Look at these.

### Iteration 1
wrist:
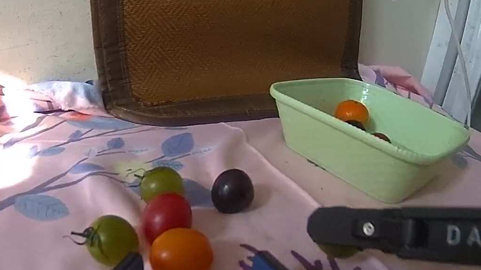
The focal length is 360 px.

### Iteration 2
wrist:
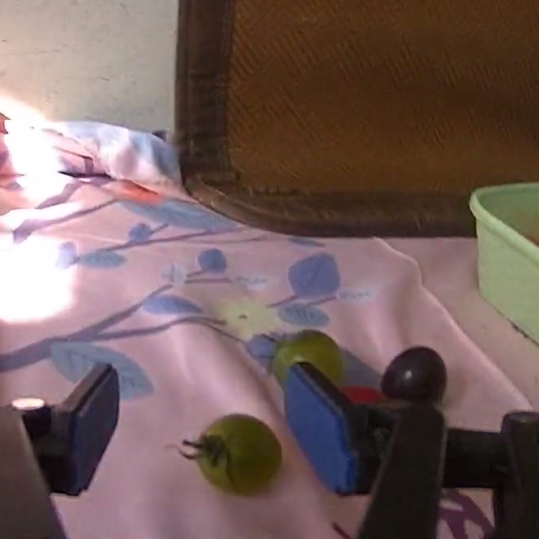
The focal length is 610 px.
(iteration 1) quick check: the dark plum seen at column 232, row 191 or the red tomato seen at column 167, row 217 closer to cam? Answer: The red tomato is nearer the lens.
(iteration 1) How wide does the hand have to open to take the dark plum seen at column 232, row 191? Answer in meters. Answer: Probably around 0.027 m.
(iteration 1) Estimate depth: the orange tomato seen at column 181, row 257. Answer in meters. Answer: I'd say 0.161 m.
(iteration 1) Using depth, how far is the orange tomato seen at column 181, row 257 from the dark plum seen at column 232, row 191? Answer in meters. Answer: Approximately 0.067 m.
